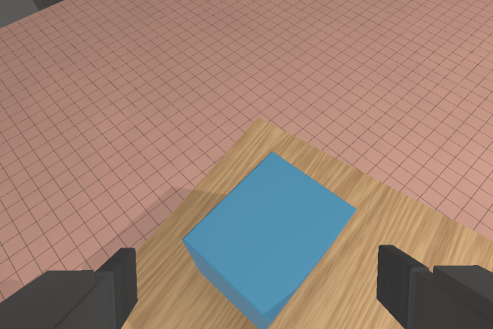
gripper move toward the box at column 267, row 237: right by 5 millimetres, up by 13 millimetres, forward by 11 millimetres
forward gap from the gripper tips along the tool axis to the surface at column 386, row 202: 85 millimetres
shift to point the jaws at the surface at column 386, row 202: right by 98 millimetres, up by 15 millimetres
